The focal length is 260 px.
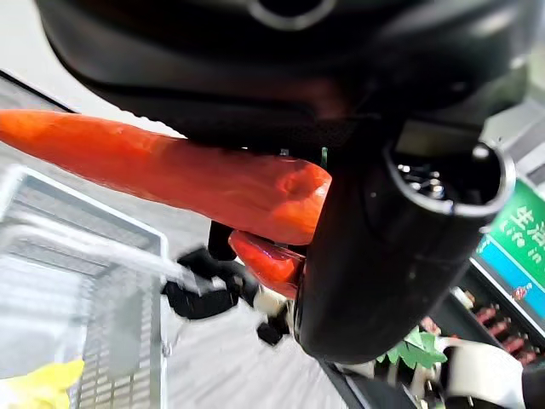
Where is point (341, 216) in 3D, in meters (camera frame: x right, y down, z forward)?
(0.013, 0.000, 0.064)

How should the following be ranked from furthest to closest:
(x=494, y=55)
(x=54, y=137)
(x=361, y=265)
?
(x=54, y=137) → (x=361, y=265) → (x=494, y=55)

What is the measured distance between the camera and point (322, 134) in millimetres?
70

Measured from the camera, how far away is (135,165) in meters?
0.10

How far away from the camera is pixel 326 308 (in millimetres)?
77

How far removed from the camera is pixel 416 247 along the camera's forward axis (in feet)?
0.19

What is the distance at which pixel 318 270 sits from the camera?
75mm

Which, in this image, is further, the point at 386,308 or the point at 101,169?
the point at 101,169

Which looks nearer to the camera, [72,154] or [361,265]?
[361,265]

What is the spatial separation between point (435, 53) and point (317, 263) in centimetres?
5.4

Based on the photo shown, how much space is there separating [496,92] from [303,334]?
0.08 m

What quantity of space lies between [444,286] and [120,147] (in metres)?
0.11

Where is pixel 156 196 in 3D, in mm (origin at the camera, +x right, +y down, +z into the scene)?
(-50, -7, 98)

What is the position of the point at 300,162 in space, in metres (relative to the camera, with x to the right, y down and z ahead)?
(0.004, -0.019, 0.092)

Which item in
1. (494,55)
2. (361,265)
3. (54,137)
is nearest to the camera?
(494,55)

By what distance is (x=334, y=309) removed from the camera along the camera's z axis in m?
0.07

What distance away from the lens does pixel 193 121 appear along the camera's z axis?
0.220ft

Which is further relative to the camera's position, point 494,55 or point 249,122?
point 249,122

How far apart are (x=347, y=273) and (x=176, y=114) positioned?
0.06 m

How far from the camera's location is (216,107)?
5.9cm

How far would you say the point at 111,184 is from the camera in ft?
0.33

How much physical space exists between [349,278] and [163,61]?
6.3 centimetres
